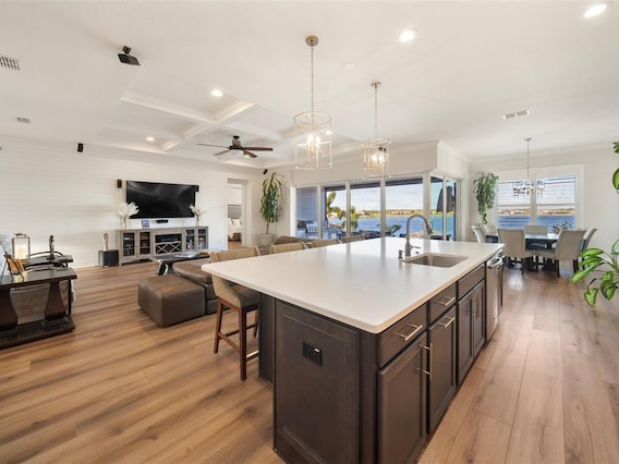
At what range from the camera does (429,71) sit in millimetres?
2939

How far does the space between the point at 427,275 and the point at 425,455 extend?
946mm

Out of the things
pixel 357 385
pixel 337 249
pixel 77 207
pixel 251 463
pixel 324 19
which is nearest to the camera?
pixel 357 385

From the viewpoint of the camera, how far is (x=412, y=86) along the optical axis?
3.31 metres

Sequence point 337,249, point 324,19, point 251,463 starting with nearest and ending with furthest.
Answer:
1. point 251,463
2. point 324,19
3. point 337,249

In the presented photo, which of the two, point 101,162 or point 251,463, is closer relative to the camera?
point 251,463

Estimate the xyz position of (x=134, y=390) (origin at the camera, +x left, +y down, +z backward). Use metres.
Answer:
(1.26, 1.14, -1.99)

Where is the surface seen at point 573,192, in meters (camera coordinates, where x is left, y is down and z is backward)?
(-6.26, -0.94, -6.49)

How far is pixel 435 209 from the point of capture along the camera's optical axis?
20.4ft

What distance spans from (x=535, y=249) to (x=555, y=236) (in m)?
0.51

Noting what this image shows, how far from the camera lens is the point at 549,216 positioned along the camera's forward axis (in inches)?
270

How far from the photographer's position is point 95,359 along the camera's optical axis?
7.82 feet

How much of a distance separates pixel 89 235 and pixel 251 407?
21.7ft

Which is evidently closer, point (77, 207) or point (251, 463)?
point (251, 463)

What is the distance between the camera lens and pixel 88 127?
4.92 m

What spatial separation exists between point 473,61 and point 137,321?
15.0 feet

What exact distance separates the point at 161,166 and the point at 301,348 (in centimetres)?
763

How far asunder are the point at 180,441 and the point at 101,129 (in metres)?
5.86

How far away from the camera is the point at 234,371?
7.25ft

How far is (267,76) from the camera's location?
120 inches

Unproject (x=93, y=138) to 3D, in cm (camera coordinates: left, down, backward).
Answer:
(444, -192, -569)

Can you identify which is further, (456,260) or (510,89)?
(510,89)

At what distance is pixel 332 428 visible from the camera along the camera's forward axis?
118 centimetres
